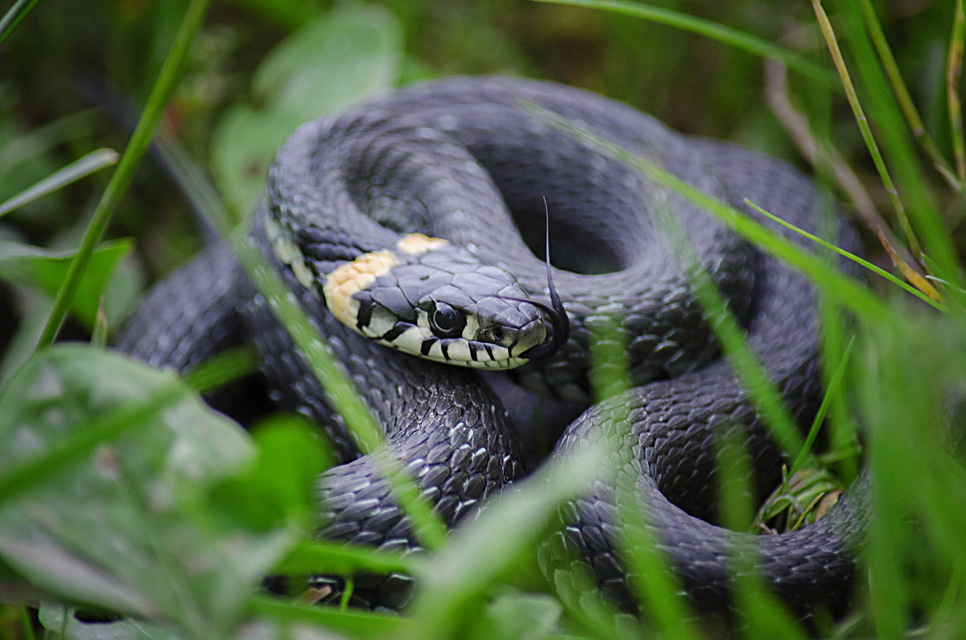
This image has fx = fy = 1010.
Query: How far off is the thin grass stalk at 851,258 from whoever took this picture, in m?
Result: 0.13 metres
Query: What's the range from the camera to the green grass blade at 733,220, in m?
Result: 0.12 metres
Query: Where along the depth axis is the surface at 456,151, counting from the camera, in m?
Result: 0.19 metres
Query: What's the spatial distance between the thin grass stalk at 851,258 and the surface at 683,490, in m?
Result: 0.05 metres
Query: Estimate the distance between the camera and the surface at 693,453. Report lengths in m.
Result: 0.16 metres
Query: How far from the camera would you say the surface at 79,528 is, in m?
Result: 0.10 metres
